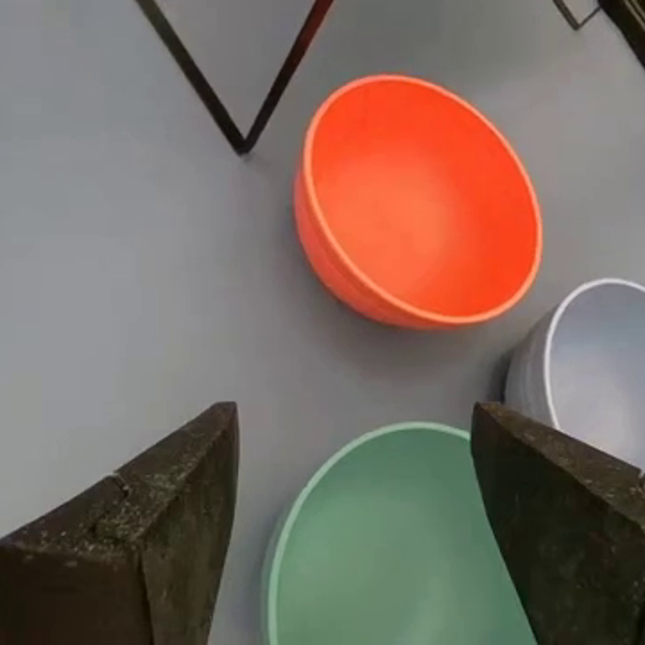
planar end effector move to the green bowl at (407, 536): 2 inches right / 6 inches down.
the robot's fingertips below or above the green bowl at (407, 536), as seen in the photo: Above.
